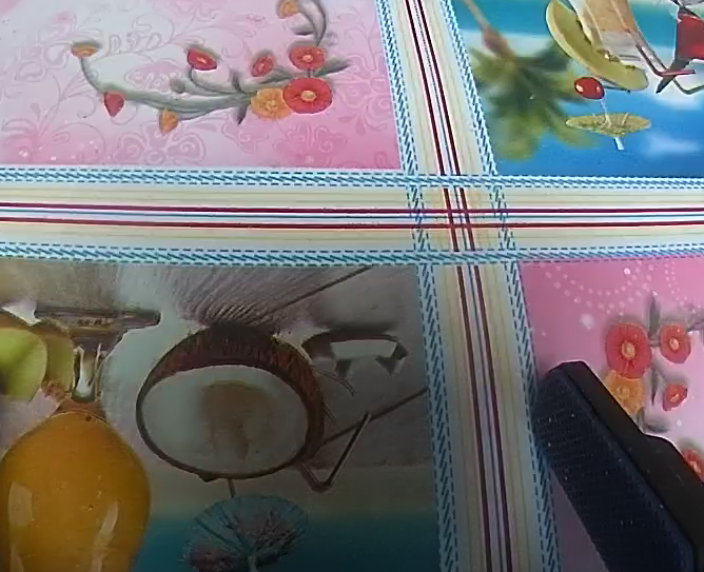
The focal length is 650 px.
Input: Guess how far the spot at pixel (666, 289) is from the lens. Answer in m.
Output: 0.136 meters
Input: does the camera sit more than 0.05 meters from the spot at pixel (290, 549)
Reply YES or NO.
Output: YES
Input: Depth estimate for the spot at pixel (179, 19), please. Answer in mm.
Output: 157 millimeters
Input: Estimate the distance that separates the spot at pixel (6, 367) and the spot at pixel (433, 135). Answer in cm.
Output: 10.5 centimeters
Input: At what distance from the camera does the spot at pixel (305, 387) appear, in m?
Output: 0.117 meters
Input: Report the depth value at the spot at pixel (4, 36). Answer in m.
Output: 0.147 meters
